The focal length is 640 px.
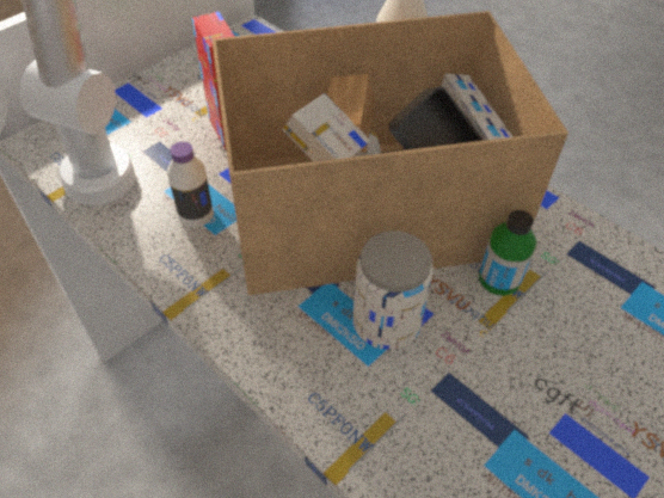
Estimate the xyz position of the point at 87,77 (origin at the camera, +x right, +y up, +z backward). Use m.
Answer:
(-0.314, 0.221, -0.811)

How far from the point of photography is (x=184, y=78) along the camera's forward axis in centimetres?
114.3

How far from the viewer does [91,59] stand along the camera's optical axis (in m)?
1.082

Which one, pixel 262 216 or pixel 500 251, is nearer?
pixel 262 216

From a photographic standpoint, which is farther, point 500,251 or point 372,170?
point 500,251

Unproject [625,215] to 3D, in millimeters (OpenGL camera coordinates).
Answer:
(877, 100, -1929)

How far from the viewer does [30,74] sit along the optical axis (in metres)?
0.819

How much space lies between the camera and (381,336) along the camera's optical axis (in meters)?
0.763

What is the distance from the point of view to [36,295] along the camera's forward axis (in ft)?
5.617

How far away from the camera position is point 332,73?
0.906m

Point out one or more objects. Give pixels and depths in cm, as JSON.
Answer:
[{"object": "tray", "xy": [432, 122], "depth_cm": 83.3}, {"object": "jar", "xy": [392, 289], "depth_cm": 69.5}, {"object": "bottle", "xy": [508, 254], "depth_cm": 78.4}]

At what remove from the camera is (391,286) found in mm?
690

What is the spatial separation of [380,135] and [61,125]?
471 millimetres

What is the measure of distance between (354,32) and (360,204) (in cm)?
26.7

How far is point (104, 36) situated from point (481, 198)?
0.709 metres

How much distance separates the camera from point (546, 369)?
0.778 meters

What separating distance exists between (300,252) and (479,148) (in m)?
0.247
